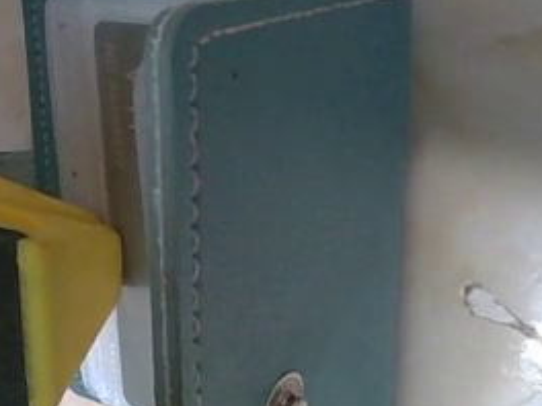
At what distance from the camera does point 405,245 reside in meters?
0.146

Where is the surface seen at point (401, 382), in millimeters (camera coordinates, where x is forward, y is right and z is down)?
(155, 24, 34)

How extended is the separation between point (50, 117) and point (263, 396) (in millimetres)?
94

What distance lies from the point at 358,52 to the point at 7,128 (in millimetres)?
109

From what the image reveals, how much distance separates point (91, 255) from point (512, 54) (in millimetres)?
81

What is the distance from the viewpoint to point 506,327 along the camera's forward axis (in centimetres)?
14.0

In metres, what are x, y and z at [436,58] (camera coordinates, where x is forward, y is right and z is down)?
(0.133, 0.026, -0.023)

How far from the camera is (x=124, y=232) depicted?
0.548 feet

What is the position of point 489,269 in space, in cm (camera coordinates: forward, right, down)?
(13.9, 3.6, 1.1)

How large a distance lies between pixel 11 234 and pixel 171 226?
0.057 metres

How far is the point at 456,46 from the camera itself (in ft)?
0.429

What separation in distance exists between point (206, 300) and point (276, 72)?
1.10 inches

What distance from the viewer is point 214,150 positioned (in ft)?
0.282

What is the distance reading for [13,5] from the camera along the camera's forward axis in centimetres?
17.9

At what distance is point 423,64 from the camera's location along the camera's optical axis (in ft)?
0.441

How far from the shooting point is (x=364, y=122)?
0.398ft

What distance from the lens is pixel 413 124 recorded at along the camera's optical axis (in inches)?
5.45

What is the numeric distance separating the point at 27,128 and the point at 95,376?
0.200ft
